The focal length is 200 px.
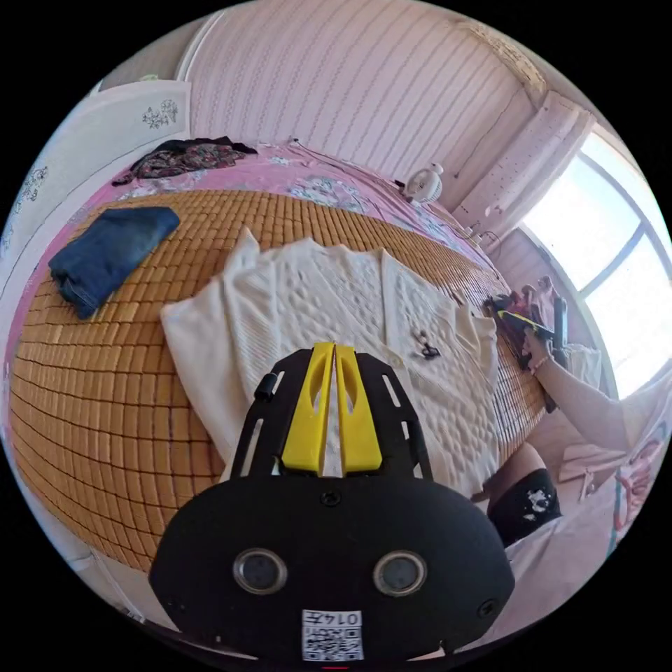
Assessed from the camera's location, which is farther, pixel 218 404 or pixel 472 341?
pixel 472 341

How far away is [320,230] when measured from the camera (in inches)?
16.70

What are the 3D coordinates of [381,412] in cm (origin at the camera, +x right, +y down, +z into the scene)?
(1.8, 2.9, 7.7)

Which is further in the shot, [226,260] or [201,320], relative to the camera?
[226,260]

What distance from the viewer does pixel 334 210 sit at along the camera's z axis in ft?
1.679

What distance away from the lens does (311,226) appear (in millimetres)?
420

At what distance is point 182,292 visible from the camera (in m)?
0.230

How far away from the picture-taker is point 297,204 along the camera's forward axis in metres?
0.458

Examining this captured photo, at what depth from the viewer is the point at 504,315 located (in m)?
0.502

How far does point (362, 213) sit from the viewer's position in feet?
1.854

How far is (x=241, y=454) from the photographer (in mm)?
60

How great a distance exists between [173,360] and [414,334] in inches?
14.89

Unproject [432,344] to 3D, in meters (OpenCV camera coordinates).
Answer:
(0.180, 0.003, 0.354)

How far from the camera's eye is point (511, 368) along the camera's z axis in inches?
18.28

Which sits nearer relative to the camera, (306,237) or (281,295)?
(281,295)

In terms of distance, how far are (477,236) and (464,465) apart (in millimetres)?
1292

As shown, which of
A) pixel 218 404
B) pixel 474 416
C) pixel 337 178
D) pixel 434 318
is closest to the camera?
pixel 218 404

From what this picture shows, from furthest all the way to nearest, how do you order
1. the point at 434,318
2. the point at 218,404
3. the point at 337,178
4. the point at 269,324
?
the point at 337,178 > the point at 434,318 > the point at 269,324 > the point at 218,404

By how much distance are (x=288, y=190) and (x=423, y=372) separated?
24.70 inches

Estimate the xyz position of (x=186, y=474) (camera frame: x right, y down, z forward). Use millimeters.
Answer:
(-157, 135, 140)

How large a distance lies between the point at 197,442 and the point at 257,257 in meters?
0.282

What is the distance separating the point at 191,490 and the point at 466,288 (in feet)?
2.681

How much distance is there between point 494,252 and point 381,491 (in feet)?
6.487
